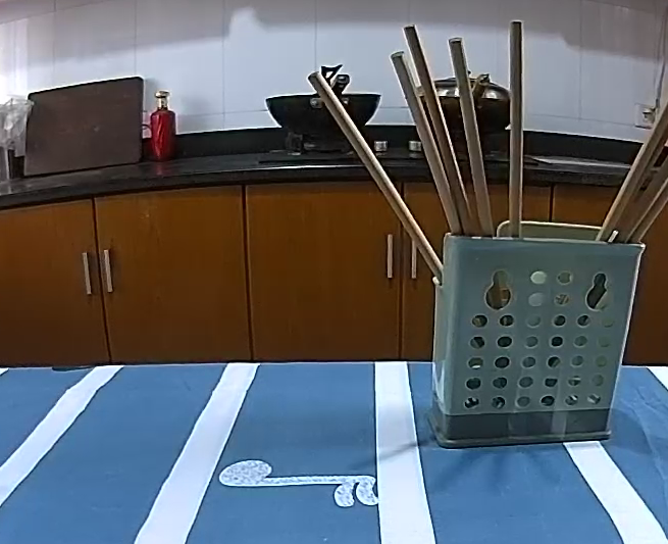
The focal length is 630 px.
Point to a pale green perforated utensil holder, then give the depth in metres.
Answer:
[533,345], 0.391 metres

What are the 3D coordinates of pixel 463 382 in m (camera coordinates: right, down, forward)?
(0.083, 0.070, 0.395)

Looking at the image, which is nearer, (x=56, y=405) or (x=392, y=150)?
(x=56, y=405)

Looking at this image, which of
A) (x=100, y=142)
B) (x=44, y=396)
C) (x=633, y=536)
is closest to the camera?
(x=633, y=536)

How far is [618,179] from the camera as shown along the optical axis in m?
1.498

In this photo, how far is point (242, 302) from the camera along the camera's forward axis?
155.3 cm

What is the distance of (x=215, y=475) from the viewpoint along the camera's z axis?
1.224 ft

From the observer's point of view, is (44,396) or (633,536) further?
(44,396)

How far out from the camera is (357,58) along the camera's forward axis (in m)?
1.978

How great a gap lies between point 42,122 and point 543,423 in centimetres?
198.6

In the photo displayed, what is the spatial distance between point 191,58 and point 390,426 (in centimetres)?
181.1

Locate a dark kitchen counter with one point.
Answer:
(80, 177)

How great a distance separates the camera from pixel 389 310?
1567 mm

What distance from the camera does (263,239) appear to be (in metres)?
1.522

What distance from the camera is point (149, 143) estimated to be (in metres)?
1.981

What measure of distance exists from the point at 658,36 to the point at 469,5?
2.294 feet

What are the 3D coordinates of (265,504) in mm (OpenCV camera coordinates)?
(-40, 131, 340)

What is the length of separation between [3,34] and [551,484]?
2284mm

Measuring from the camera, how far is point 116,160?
1950 mm
